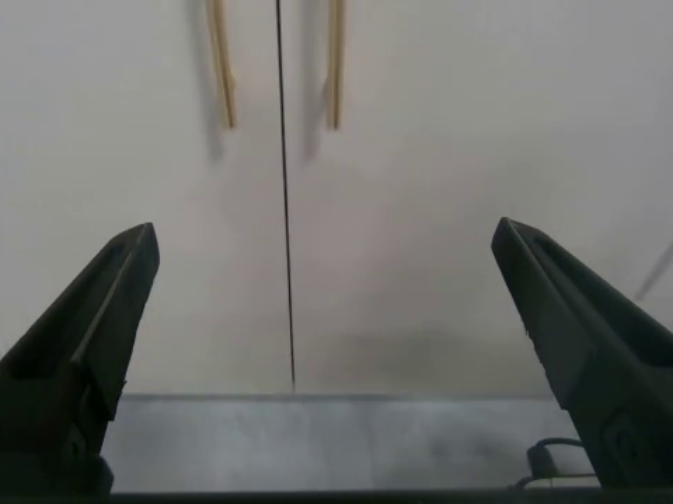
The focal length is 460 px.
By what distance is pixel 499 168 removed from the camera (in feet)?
1.338

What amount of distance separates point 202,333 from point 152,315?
6.4 centimetres

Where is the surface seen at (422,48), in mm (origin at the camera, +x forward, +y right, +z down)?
(326, 59, -142)

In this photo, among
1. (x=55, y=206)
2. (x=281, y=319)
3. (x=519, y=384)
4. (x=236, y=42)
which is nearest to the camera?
(x=236, y=42)

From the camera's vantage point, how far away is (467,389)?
27.31 inches

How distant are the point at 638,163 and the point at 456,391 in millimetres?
405

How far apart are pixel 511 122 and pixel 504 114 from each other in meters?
0.011

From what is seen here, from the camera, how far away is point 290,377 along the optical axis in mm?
629

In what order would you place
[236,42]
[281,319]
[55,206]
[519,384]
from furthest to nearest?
1. [519,384]
2. [281,319]
3. [55,206]
4. [236,42]

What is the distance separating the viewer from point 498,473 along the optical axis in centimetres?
76.0

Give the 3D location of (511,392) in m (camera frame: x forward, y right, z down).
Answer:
(0.711, 0.259, 0.211)

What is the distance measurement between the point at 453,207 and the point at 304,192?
0.139 metres

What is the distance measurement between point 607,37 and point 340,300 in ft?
1.077

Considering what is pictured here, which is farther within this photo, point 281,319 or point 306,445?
point 306,445

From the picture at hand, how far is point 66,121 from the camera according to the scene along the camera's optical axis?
33.3 centimetres

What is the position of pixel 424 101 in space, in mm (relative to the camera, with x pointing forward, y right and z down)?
(355, 65, -114)

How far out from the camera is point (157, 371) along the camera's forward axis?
59.2 cm

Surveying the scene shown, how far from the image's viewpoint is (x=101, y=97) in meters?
0.324

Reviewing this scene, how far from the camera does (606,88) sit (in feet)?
1.196

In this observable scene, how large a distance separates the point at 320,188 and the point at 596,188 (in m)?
0.250

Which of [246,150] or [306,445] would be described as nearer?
[246,150]

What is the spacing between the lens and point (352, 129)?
0.366 m

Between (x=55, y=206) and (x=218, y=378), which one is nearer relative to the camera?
(x=55, y=206)
